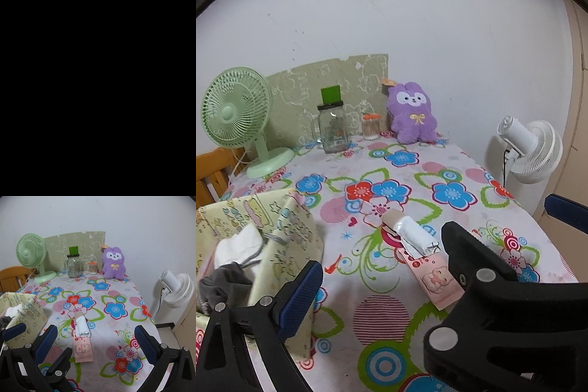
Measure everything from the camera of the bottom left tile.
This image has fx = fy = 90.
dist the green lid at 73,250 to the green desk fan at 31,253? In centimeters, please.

Just about 23.8cm.

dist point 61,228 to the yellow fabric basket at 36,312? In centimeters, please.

Just about 58.5cm.

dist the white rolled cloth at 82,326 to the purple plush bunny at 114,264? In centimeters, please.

Just about 39.5cm.

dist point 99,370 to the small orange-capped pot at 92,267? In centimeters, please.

Just about 52.8cm.

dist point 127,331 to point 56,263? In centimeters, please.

Just about 65.3cm.

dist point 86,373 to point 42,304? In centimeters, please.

Just about 29.8cm.

